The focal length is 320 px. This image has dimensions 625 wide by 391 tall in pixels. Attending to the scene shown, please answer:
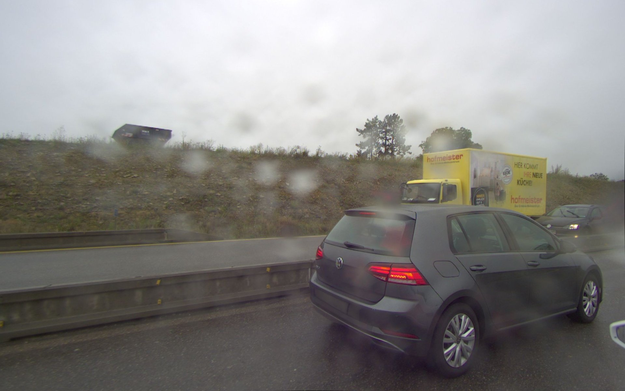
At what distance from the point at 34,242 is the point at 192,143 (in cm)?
1749

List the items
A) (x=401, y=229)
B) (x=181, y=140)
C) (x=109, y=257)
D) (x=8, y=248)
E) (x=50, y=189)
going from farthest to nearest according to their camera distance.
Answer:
(x=181, y=140), (x=50, y=189), (x=109, y=257), (x=8, y=248), (x=401, y=229)

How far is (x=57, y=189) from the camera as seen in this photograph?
16.6 meters

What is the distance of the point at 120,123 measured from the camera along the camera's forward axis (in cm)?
2407

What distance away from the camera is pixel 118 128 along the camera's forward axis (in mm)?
24066

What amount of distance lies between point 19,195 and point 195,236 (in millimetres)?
10747

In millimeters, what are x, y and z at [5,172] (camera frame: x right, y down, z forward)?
(-15846, -1248, 16428)

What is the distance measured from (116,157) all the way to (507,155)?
899 inches

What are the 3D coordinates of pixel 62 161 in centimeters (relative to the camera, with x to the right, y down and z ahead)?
(-1465, -202, 1862)

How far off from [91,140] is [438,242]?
25.1 meters

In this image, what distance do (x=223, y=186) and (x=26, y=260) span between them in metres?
14.1

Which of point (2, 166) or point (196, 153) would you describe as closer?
point (2, 166)

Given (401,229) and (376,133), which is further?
(376,133)

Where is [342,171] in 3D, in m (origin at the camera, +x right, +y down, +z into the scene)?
(2.52, -2.29, 29.37)

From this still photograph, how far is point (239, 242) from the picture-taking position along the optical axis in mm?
10329

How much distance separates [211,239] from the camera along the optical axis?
11.3 metres

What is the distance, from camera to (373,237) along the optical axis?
2698 millimetres

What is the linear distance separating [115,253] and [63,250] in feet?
5.46

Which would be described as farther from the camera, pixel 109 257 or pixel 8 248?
pixel 109 257

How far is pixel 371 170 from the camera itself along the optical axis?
3165 cm

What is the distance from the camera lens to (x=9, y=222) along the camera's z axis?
1290cm

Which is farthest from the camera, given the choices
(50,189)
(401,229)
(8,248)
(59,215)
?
(50,189)

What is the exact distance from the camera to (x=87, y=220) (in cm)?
1521
